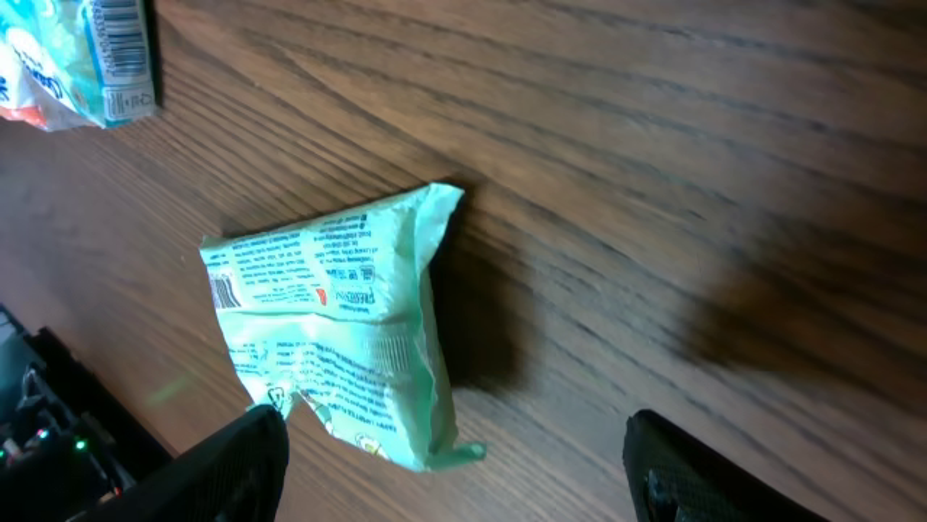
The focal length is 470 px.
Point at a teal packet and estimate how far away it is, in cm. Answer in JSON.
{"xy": [320, 283], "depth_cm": 13.0}
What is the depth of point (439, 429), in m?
0.122
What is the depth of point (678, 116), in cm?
8.6
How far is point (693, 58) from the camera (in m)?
0.081
